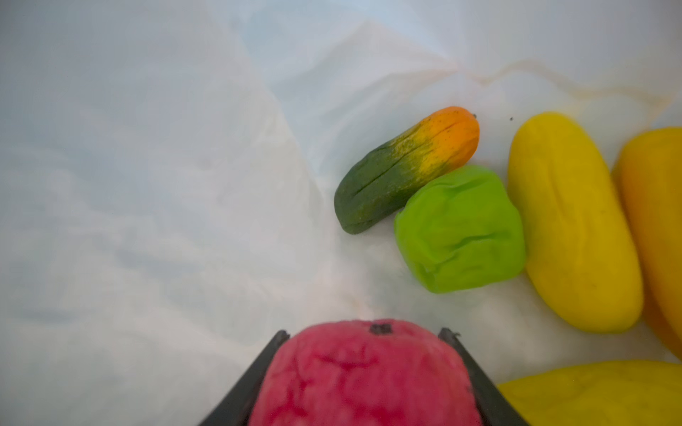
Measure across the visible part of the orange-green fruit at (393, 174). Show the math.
Actual size ≈ 12.0 cm
Edge pixels: (335, 211), (477, 121)
Apparent size = √((477 - 335)² + (211 - 121)²) = 168 px
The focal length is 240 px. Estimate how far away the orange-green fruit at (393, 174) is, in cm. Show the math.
Distance = focal length × actual size / apparent size = 240 × 12.0 / 168 = 17.1 cm
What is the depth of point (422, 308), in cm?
17.4
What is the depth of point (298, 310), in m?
0.198
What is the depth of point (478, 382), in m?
0.062
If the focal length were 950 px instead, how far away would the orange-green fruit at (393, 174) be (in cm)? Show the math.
Distance = focal length × actual size / apparent size = 950 × 12.0 / 168 = 67.9 cm
